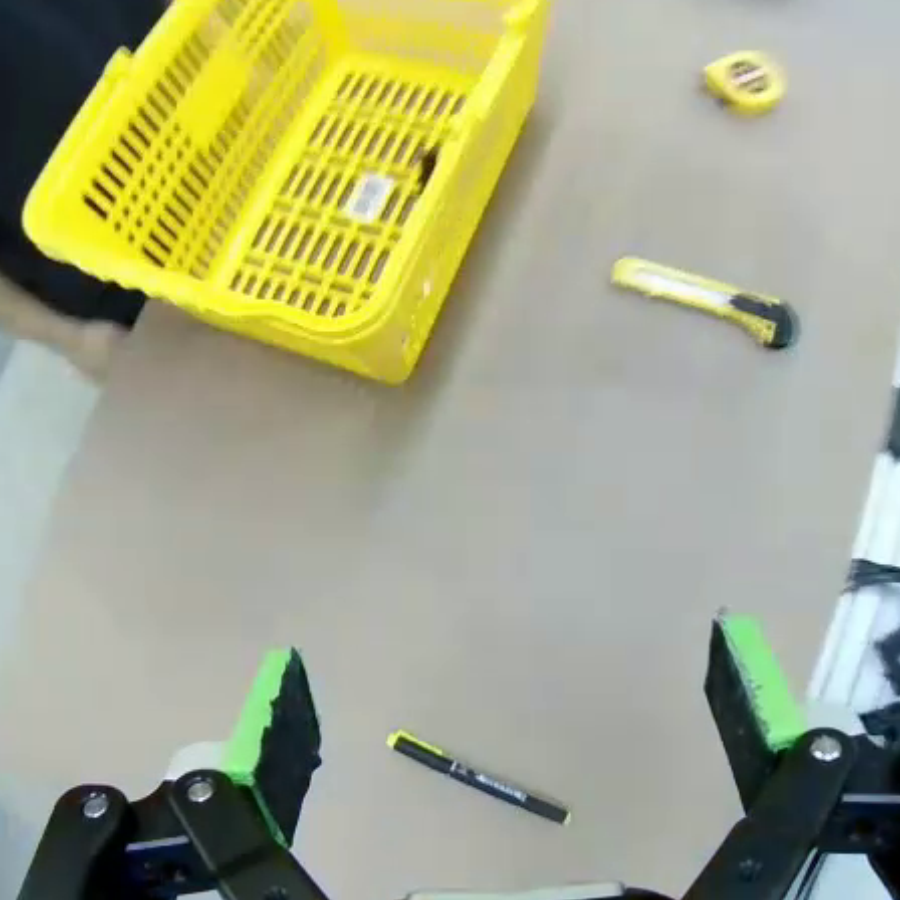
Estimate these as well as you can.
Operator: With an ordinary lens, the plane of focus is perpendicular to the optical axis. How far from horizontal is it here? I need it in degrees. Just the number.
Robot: 15
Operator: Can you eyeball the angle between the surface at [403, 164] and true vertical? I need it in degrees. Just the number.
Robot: 89
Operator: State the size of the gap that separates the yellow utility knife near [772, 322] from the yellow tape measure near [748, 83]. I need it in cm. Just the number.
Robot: 16.6
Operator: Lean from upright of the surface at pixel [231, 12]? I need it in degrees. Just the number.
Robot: 7
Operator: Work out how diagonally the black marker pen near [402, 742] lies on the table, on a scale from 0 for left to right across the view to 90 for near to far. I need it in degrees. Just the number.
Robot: 26
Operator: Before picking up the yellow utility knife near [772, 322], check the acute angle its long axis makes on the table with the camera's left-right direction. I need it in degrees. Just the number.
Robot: 26
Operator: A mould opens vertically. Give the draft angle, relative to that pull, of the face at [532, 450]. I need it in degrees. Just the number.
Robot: 90
